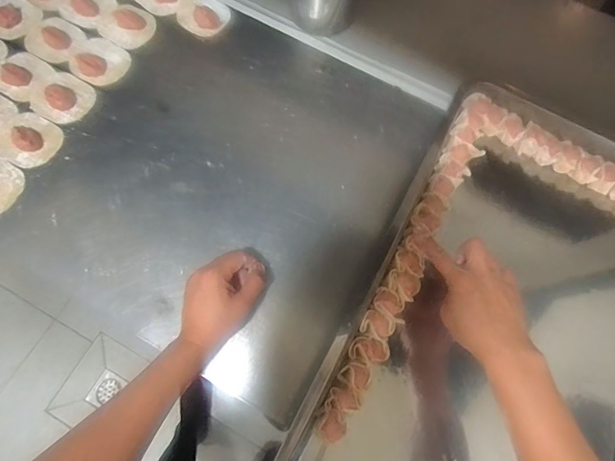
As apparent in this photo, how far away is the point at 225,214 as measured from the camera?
517mm

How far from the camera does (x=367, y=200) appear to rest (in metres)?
0.536

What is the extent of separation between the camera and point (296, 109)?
56.6cm

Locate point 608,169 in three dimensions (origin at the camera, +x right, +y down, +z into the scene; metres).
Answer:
(0.410, -0.085, 0.537)

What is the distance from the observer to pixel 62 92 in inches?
21.00

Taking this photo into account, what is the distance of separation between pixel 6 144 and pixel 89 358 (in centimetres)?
91.9

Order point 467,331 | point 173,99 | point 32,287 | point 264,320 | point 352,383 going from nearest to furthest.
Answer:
point 467,331 < point 352,383 < point 264,320 < point 173,99 < point 32,287

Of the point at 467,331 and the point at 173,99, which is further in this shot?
the point at 173,99

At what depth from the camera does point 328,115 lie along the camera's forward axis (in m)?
0.568

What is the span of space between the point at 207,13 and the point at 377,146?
1.103 feet

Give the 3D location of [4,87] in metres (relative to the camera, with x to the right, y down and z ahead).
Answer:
(-0.432, -0.205, 0.545)

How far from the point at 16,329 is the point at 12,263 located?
209mm

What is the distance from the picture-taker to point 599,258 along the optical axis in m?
0.768

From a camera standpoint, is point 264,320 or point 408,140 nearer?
point 264,320

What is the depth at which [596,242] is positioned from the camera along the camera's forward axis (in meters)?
0.760

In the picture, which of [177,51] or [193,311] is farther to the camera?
[177,51]

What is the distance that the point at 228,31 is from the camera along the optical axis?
1.937 feet

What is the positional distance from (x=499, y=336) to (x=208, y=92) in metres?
0.483

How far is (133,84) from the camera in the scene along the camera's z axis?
1.846 ft

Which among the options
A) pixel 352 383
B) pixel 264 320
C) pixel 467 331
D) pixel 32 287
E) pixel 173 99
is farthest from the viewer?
pixel 32 287

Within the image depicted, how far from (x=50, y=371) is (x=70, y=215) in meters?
0.978

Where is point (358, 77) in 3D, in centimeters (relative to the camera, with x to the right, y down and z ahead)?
(7.7, -23.3, 58.4)

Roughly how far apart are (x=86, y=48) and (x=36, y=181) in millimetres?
216
